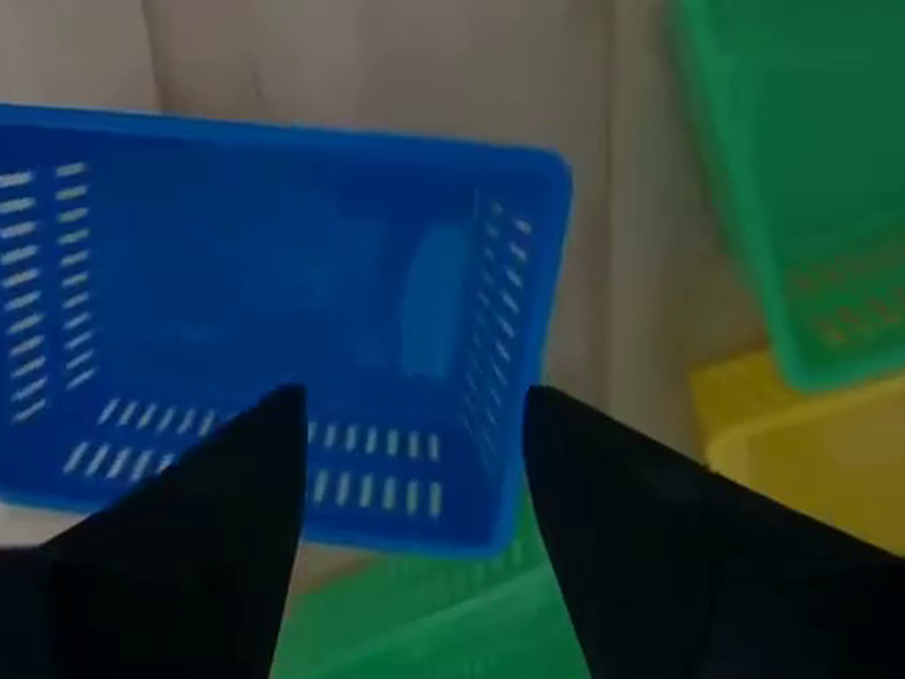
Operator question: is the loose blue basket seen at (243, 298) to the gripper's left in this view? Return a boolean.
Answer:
True
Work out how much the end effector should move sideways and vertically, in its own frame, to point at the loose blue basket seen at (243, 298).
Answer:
Go 5.0 centimeters left and 2.1 centimeters down.
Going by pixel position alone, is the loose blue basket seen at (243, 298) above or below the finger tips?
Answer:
In the image, the loose blue basket seen at (243, 298) is above the finger tips.
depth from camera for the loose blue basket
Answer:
About 22.6 centimeters from the camera.
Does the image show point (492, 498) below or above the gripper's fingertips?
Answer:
In the image, point (492, 498) is below the gripper's fingertips.
